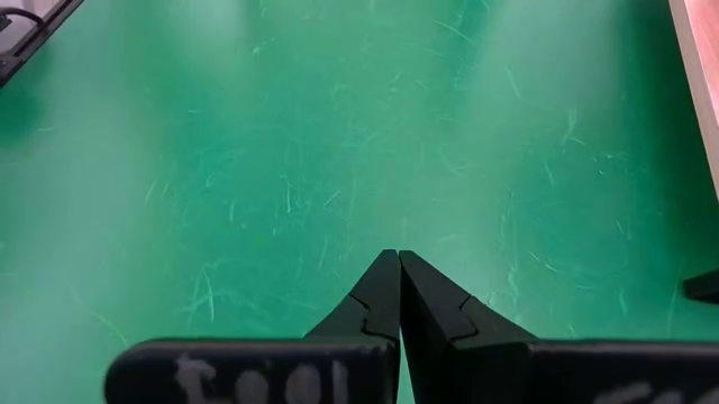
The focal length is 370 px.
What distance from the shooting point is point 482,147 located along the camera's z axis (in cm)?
26.5

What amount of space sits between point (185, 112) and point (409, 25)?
8.07 inches

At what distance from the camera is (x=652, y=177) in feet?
0.829

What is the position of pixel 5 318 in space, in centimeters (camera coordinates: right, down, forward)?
(-20.9, 6.6, 20.9)

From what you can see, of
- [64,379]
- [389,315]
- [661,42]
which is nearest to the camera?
[389,315]

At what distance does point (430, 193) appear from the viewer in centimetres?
24.7

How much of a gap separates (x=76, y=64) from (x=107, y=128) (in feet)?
0.275

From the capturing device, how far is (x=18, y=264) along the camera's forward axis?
0.224 m

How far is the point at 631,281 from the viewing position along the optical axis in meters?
0.220

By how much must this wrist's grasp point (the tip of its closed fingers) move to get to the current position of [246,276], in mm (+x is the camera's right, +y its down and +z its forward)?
(-82, 26, 112)

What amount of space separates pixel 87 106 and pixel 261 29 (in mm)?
154

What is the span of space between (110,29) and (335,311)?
384 millimetres

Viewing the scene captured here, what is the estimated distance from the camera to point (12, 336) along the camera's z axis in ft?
0.672

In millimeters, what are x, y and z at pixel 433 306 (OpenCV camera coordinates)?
(13, 20, 70)

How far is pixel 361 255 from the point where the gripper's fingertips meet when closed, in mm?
120

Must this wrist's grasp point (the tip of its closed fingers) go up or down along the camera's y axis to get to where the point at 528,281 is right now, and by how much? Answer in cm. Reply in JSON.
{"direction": "down", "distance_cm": 2.8}

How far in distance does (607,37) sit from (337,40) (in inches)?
9.35

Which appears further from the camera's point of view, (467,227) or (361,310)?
(467,227)

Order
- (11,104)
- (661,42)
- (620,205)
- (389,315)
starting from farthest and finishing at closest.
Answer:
(661,42), (11,104), (620,205), (389,315)

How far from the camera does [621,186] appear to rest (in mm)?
250

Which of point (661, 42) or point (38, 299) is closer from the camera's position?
point (38, 299)

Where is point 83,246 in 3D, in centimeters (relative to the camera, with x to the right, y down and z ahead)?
(-17.9, 2.7, 23.0)

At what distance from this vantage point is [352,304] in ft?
0.231

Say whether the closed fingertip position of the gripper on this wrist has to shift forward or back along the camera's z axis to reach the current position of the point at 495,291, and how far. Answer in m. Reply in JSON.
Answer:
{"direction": "forward", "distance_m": 0.108}

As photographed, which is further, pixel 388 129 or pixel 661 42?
pixel 661 42

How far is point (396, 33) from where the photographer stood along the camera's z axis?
12.61 inches

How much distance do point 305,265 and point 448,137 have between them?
139 millimetres
